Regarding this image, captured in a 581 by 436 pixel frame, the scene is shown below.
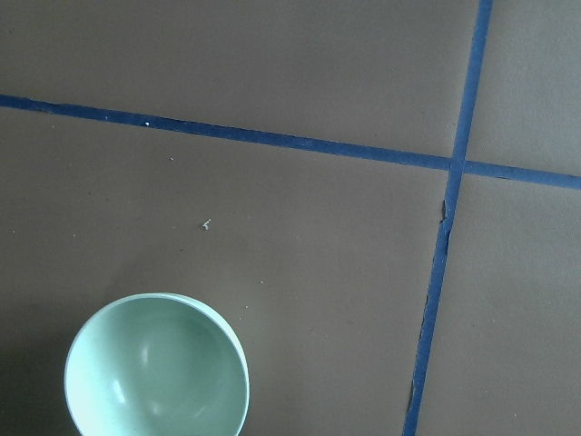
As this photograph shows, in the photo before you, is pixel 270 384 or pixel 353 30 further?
pixel 270 384

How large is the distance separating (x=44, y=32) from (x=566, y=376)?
0.513 m

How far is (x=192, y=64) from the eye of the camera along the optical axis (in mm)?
342

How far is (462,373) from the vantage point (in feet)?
1.124

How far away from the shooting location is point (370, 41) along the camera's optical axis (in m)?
0.331

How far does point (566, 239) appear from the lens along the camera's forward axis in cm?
33.0

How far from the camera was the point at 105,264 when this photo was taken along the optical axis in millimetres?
358

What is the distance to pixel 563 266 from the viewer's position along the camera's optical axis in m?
0.332

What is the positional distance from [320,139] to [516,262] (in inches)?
7.24

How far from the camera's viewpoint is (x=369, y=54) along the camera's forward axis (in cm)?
33.2

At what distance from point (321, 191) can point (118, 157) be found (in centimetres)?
17.2

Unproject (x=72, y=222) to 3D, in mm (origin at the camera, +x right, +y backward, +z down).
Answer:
(-187, -357, 5)

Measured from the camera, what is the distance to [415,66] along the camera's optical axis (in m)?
0.330

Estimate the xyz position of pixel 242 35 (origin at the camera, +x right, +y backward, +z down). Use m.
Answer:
(-0.039, -0.337, -0.145)

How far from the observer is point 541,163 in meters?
0.328

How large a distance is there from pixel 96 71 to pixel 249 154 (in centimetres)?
14.5

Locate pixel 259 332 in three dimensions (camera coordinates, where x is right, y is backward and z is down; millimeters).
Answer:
(-27, -353, 98)

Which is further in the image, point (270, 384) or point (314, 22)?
point (270, 384)

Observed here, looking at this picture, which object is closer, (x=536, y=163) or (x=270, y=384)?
(x=536, y=163)

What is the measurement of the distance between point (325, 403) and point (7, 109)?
36.6cm

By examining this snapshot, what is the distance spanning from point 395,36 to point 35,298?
1.219 ft
